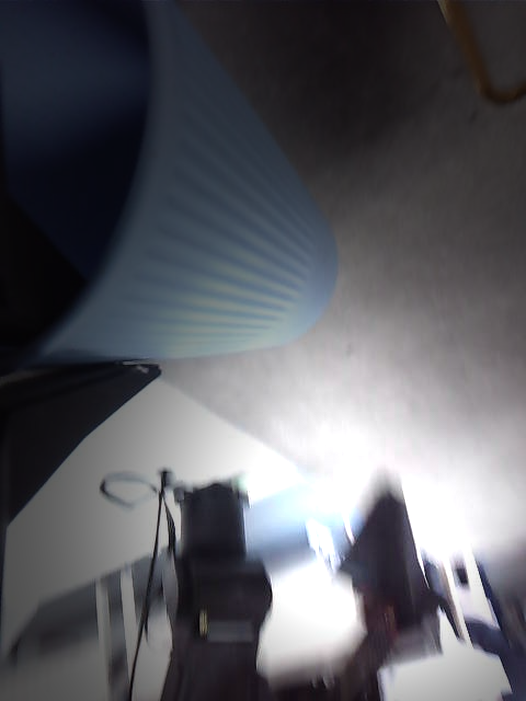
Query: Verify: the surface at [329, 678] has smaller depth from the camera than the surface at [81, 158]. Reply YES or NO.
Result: NO
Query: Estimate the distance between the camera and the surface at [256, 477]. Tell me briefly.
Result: The camera is 48.3 centimeters from the surface at [256, 477].
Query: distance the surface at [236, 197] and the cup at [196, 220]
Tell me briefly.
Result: About 1.3 centimeters apart.
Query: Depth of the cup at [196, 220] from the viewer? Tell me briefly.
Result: I'd estimate 8.6 centimeters.
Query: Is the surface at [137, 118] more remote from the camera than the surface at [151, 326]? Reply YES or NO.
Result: YES
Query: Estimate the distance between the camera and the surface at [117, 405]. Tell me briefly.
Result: I'd estimate 9.8 centimeters.
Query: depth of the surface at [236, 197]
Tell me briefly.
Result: About 9.5 centimeters from the camera.
